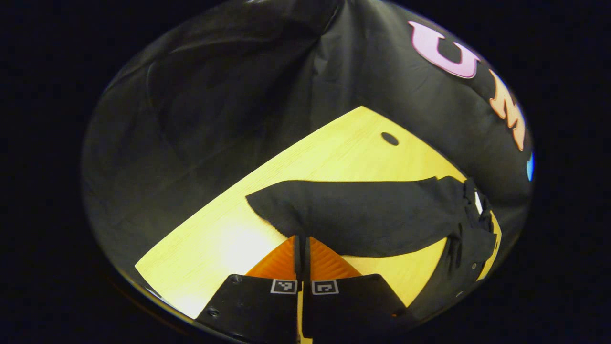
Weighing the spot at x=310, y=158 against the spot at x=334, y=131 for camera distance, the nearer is the spot at x=310, y=158.
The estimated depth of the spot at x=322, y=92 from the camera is 61.3 cm.
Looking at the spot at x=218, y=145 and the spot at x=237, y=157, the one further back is the spot at x=237, y=157.
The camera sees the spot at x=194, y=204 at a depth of 43.7 cm.
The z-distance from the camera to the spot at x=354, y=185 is 21.7 cm.
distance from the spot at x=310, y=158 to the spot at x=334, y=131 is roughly 11.3 cm
